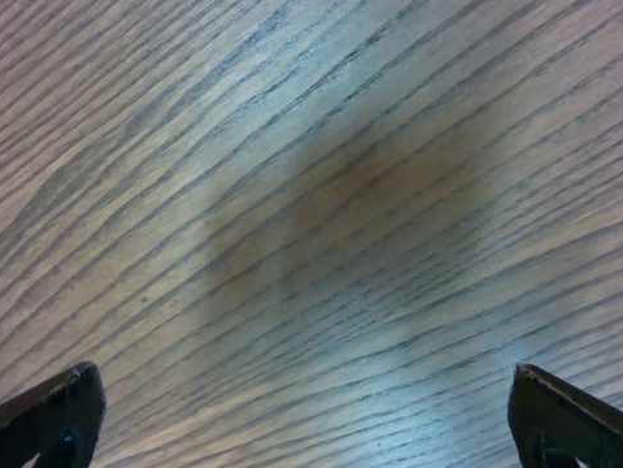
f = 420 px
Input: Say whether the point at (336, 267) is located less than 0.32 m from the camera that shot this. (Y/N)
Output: Y
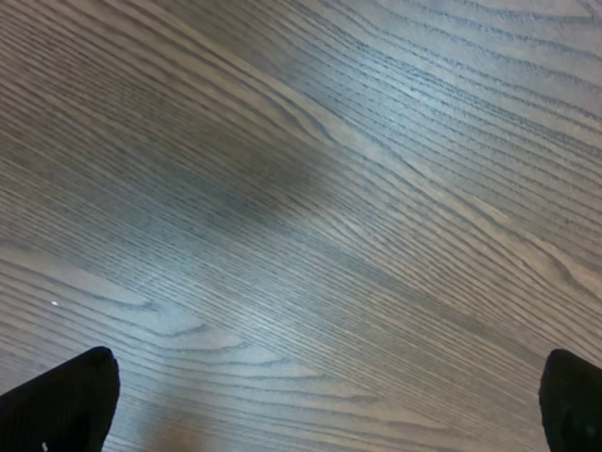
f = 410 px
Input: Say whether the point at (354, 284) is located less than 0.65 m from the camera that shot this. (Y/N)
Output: Y
